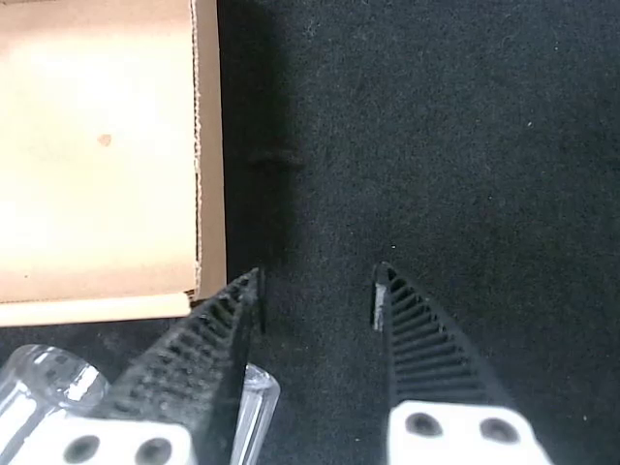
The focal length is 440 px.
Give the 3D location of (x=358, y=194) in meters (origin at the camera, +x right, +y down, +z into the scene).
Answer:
(0.023, -0.013, 0.182)

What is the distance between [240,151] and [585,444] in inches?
7.03

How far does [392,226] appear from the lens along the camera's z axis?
0.590ft

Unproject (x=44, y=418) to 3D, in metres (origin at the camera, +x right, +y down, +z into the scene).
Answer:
(-0.102, 0.075, 0.172)

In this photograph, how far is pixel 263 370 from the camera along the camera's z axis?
0.577ft

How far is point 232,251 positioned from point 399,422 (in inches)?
4.52

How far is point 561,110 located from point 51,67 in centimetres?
21.9

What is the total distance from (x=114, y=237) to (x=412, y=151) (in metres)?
0.129

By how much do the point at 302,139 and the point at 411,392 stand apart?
122 millimetres

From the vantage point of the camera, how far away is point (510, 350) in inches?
6.80

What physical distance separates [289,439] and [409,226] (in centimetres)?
9.7

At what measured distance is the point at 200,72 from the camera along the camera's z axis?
0.453 ft

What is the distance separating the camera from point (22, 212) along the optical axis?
0.616 ft

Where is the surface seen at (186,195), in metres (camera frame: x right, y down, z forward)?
(-0.049, -0.013, 0.184)

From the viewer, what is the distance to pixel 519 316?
174 millimetres

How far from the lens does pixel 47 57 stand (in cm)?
19.6

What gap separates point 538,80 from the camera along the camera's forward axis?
184 mm

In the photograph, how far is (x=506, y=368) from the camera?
0.172 metres
